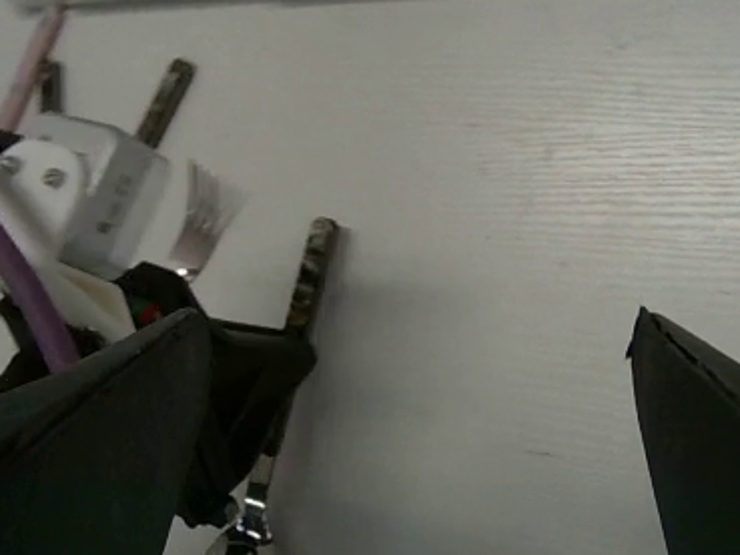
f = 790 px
Q: Any idea how far the point at (x=554, y=107) is from the point at (x=311, y=413), in cm? Leave out the unit.
A: 18.6
Q: Could you estimate how far the point at (x=167, y=337) is from the camera, in cm? Leave out the unit.
A: 13.0
Q: what is distance of the point at (x=554, y=107) to the camera
Measure in cm. Leave out the unit.
A: 33.7
